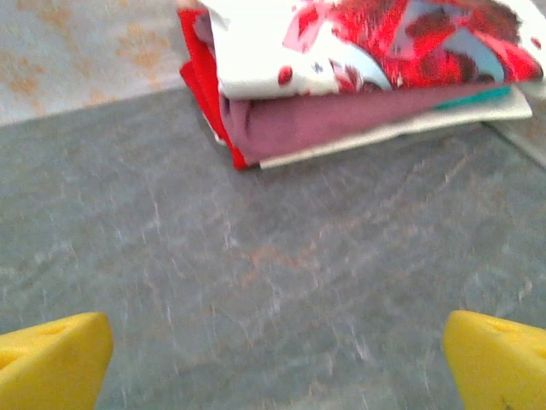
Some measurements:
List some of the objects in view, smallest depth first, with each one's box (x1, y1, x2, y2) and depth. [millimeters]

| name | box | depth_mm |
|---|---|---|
| red and white patterned cloth | [201, 0, 546, 98] | 213 |
| mauve folded cloth | [194, 14, 500, 163] | 235 |
| teal folded cloth | [436, 86, 511, 109] | 276 |
| red folded cloth | [178, 9, 249, 170] | 292 |

